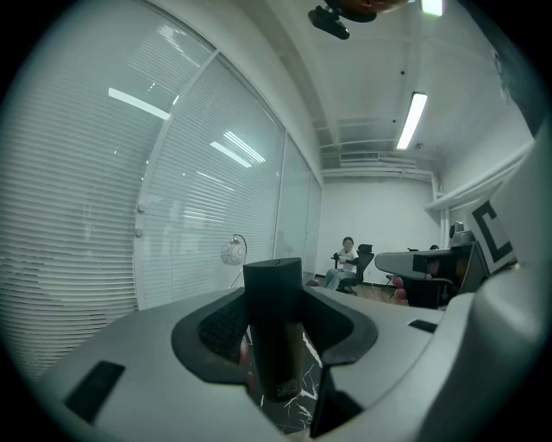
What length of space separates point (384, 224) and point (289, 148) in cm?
292.0

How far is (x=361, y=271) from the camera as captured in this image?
6.319ft

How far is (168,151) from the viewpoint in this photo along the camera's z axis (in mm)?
467

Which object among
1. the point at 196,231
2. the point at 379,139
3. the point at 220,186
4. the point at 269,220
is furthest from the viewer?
the point at 379,139

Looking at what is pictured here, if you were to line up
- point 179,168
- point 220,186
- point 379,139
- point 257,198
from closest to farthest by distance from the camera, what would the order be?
1. point 179,168
2. point 220,186
3. point 257,198
4. point 379,139

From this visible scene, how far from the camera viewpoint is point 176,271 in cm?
53.5

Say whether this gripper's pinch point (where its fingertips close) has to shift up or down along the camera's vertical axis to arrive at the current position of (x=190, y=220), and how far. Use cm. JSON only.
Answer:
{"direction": "up", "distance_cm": 5.8}

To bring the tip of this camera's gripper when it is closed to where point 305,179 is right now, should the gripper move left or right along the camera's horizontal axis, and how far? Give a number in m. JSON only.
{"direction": "right", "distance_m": 0.495}

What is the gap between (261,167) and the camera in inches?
43.18

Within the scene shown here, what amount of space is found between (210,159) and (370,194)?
3.616 metres

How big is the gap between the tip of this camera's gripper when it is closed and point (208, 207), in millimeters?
716

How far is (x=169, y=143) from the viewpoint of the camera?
0.462 m

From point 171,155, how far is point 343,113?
2972 mm

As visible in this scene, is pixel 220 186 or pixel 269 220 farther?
pixel 269 220

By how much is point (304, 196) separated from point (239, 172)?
142.3 centimetres

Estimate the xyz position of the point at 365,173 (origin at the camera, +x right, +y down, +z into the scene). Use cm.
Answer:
(215.2, -116.8, 267.6)

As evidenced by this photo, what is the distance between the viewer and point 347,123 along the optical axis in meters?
2.152

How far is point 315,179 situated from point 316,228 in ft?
3.569

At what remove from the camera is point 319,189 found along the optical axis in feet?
10.032

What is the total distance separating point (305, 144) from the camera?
2073mm

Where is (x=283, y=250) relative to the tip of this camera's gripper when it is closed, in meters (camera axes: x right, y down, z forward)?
(0.078, 0.291, 1.389)

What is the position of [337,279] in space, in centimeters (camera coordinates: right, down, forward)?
(107.0, 100.6, 203.0)

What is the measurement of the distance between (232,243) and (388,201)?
376.4 cm

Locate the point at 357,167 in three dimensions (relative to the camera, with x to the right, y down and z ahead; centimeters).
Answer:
(193.0, -129.1, 266.1)

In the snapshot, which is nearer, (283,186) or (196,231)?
(196,231)

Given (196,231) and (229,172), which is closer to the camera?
(196,231)

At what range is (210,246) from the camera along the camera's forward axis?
2.340ft
